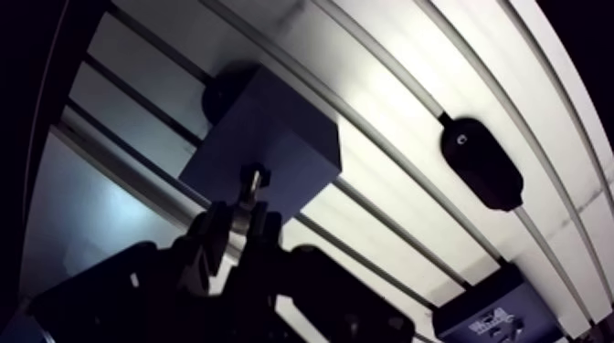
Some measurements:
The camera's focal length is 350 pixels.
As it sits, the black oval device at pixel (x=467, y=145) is 3.7 cm tall.
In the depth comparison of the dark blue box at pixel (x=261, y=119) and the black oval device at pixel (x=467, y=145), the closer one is the dark blue box.
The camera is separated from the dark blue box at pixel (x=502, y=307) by 37.1 cm.
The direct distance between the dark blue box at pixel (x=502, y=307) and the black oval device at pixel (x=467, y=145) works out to 25.4 cm.
